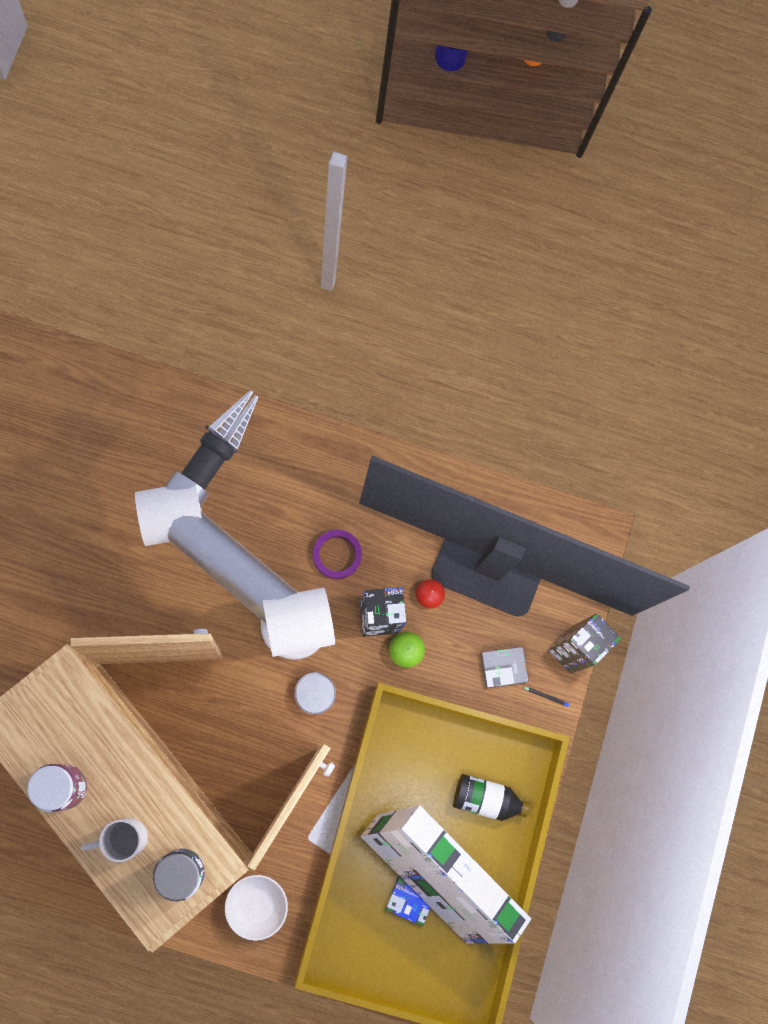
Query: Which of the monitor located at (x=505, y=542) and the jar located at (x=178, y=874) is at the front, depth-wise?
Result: The jar is nearer the lens.
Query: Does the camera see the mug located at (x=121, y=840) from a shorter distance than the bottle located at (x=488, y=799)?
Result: yes
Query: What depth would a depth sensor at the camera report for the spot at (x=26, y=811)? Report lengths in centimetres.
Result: About 249cm from the camera.
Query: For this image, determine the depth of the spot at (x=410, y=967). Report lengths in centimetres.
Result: 248cm from the camera.
